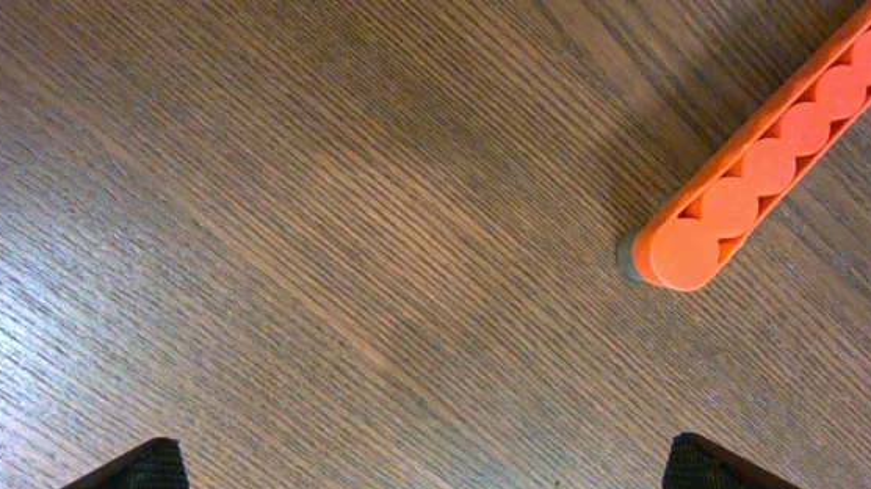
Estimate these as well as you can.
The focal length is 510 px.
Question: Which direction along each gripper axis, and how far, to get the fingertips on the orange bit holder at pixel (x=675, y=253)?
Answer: right 62 mm, up 24 mm, forward 46 mm

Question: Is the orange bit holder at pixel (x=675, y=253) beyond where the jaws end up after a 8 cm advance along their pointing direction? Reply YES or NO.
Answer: NO

